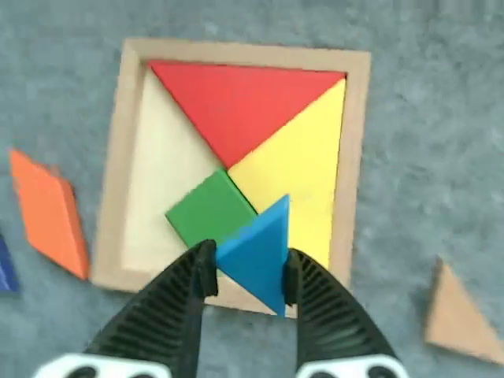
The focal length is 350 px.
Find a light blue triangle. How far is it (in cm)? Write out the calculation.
Position in the image: (256, 240)
Edge pixels: (216, 253), (286, 255)
Size in the image = √((286 − 216)² + (255 − 253)²) = 70 px
Real size ≈ 2.3 cm
Depth = focal length × real size ÷ size in the image = 350 × 2.3 ÷ 70 = 11.5 cm
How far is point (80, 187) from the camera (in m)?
0.183
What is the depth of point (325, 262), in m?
0.153
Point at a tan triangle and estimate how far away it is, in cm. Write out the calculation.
Position in the image: (461, 316)
Edge pixels: (428, 342), (476, 307)
Size in the image = √((476 − 428)² + (342 − 307)²) = 59 px
Real size ≈ 2.3 cm
Depth = focal length × real size ÷ size in the image = 350 × 2.3 ÷ 59 = 13.6 cm
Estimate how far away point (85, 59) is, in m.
0.187
